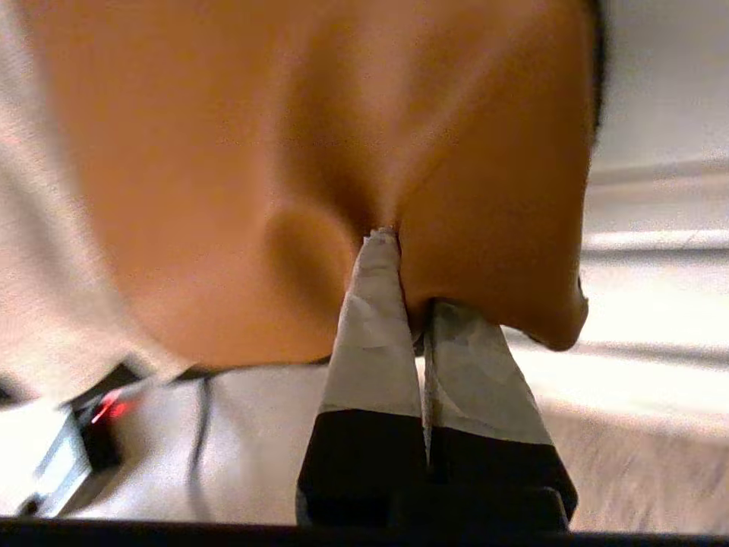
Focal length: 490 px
Query: Under 400 mm from the camera, pixel column 667, row 409?
Result: Yes.
Query: how far pixel column 241, row 434 from pixel column 667, row 409
Roughly is fine.
Result: Pixel column 241, row 434 and pixel column 667, row 409 are 394 mm apart.
Query: Find the real distance, not the image one, between pixel column 73, row 428 and pixel column 651, row 381. Roughly is fine.
Result: Straight-line distance, pixel column 73, row 428 to pixel column 651, row 381: 709 mm.
